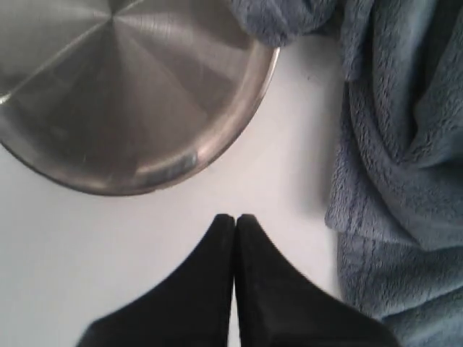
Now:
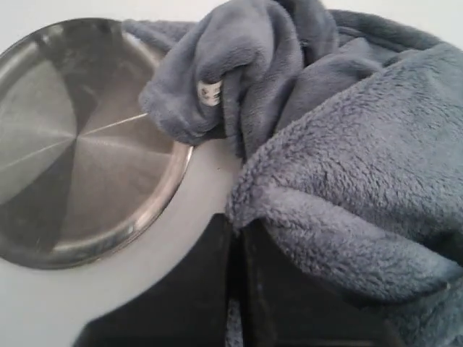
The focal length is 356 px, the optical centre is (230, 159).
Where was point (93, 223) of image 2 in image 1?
[146, 141]
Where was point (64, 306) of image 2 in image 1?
[125, 227]
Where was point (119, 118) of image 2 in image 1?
out of view
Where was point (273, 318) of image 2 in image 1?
on the gripper
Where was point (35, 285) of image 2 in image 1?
[88, 204]
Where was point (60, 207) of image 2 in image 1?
[102, 119]
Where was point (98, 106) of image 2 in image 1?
out of view
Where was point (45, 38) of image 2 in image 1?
out of view
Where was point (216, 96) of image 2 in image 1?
out of view
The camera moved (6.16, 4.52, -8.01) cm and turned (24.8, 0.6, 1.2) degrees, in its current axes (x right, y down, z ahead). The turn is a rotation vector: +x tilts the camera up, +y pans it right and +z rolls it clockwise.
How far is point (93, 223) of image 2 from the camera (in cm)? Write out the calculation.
Match in image 1: (146, 141)
Lens distortion: small
Without the rotation = (146, 141) rotated by (-24.8, -0.6, -1.2) degrees = (137, 304)
Shift in y = 304 - 223 = 81 px
Pixels from centre = 304 - 159 = 145 px
Depth = (focal length * move down - pixels from centre * move ahead) / shift = (356 * 4.52 - 145 * (-8.01)) / 81 = (1609.12 - (-1161.45)) / 81 = 2770.57 / 81 = 34.2 cm
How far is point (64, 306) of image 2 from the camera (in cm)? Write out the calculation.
Match in image 1: (125, 227)
Lens distortion: small
Without the rotation = (125, 227) rotated by (-24.8, -0.6, -1.2) degrees = (102, 418)
Shift in y = 418 - 306 = 112 px
Pixels from centre = 418 - 159 = 259 px
Depth = (focal length * move down - pixels from centre * move ahead) / shift = (356 * 4.52 - 259 * (-8.01)) / 112 = (1609.12 - (-2074.59)) / 112 = 3683.71 / 112 = 32.9 cm
